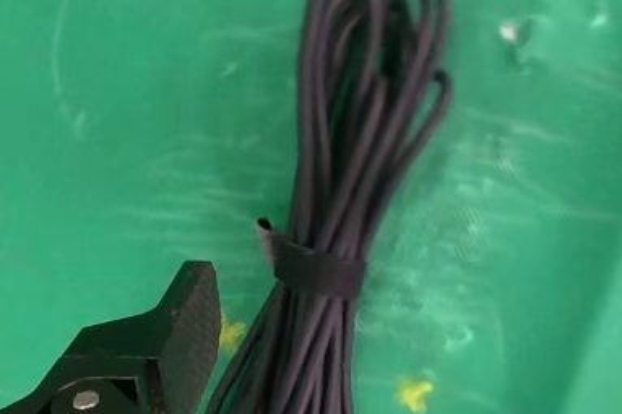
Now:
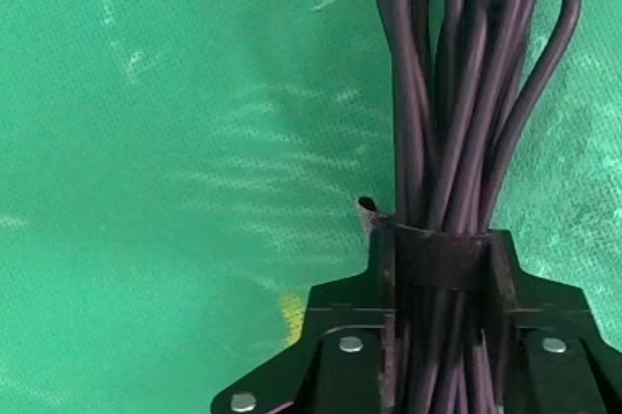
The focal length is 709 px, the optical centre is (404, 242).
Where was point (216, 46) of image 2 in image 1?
[146, 106]
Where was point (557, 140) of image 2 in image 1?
[420, 172]
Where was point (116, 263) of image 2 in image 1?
[71, 283]
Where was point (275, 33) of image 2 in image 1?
[192, 94]
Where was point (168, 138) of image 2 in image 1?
[109, 181]
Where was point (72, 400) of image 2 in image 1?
hidden
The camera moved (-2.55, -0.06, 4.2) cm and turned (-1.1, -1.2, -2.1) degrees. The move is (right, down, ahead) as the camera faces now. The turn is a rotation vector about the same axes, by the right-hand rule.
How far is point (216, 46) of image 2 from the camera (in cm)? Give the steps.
Same point in image 1: (146, 106)
Lens distortion: small
With the camera's turn undone = (146, 106) rotated by (1.1, 1.2, 2.1) degrees = (167, 84)
Parallax in x = 167 - 216 = -49 px
Pixels from centre = 167 - 404 = -237 px
Depth = (focal length * move right - pixels from centre * move ahead) / parallax = (709 * (-2.55) - (-237) * 4.2) / (-49) = (-1807.95 - (-995.4)) / (-49) = -812.55 / (-49) = 16.6 cm
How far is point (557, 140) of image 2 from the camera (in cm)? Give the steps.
Same point in image 1: (420, 172)
Lens distortion: small
With the camera's turn undone = (420, 172) rotated by (1.1, 1.2, 2.1) degrees = (438, 159)
Parallax in x = 438 - 557 = -119 px
Pixels from centre = 438 - 404 = 34 px
Depth = (focal length * move right - pixels from centre * move ahead) / parallax = (709 * (-2.55) - 34 * 4.2) / (-119) = (-1807.95 - 142.8) / (-119) = -1950.75 / (-119) = 16.4 cm
